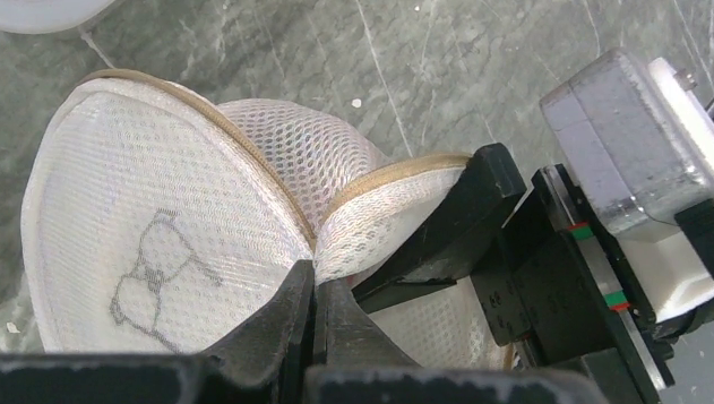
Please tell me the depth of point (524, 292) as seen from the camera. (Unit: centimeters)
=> Depth: 19.5 cm.
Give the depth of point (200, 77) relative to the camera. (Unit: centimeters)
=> 31.5 cm.
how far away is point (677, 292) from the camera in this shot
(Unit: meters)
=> Looks like 0.139 m.
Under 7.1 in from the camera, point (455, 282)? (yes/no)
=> No
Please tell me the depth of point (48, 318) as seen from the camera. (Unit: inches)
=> Looks like 8.2 in.
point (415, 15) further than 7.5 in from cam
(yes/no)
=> Yes
